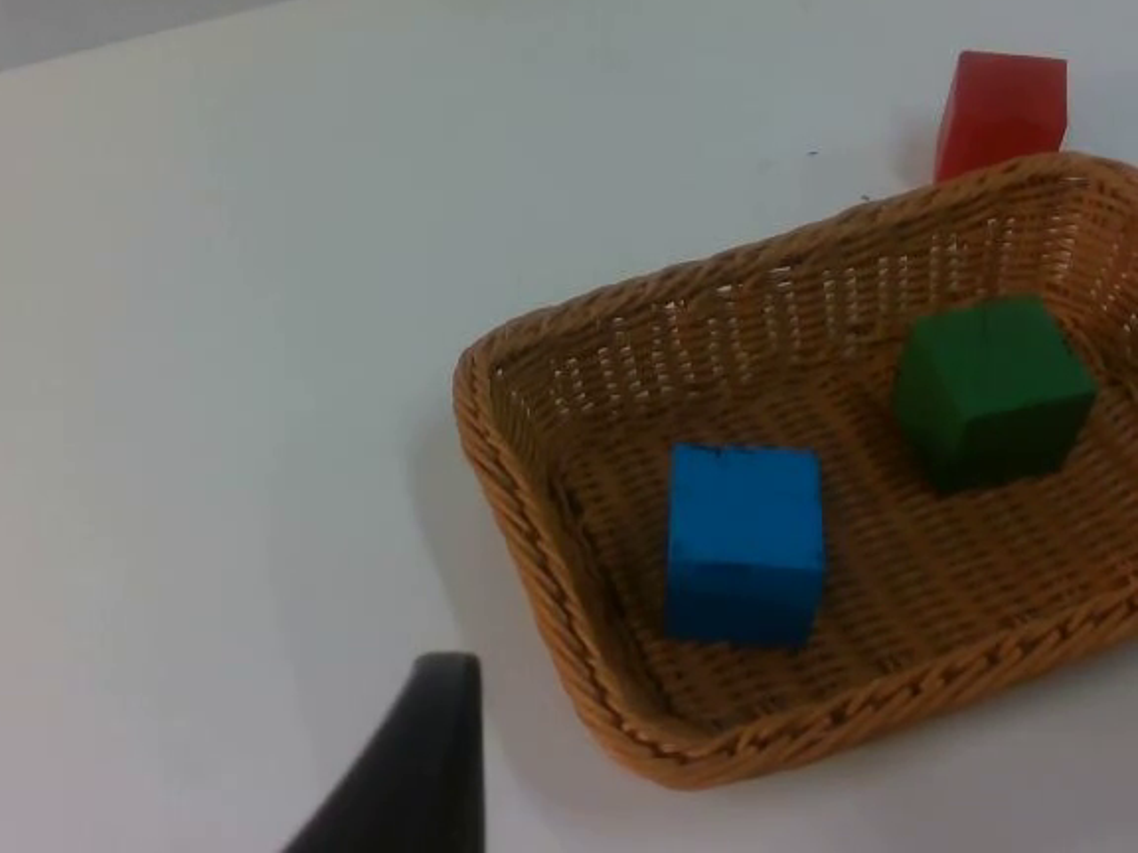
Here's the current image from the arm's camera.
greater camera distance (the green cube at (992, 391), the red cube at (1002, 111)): The red cube.
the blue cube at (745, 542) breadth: 0.05 meters.
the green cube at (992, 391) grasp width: 0.07 meters.
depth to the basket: 0.41 meters.
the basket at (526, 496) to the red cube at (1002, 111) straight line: 0.30 meters.
